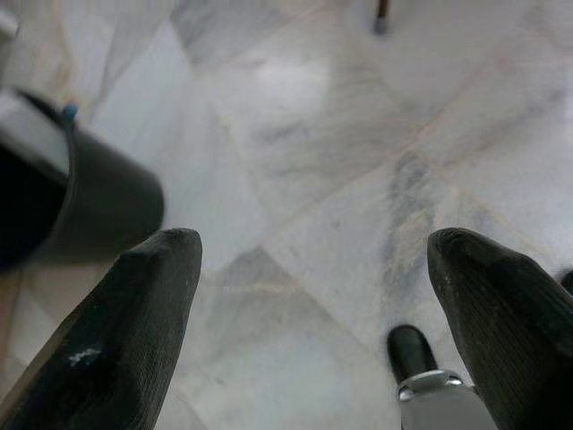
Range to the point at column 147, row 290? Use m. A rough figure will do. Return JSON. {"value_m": 0.06}
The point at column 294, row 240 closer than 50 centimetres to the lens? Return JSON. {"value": false}
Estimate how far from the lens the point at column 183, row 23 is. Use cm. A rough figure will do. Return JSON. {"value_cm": 86}
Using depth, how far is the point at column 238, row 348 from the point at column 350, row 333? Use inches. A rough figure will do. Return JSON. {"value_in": 9}
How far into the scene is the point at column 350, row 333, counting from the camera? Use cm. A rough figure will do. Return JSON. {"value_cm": 66}
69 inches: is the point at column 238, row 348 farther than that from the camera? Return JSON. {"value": false}
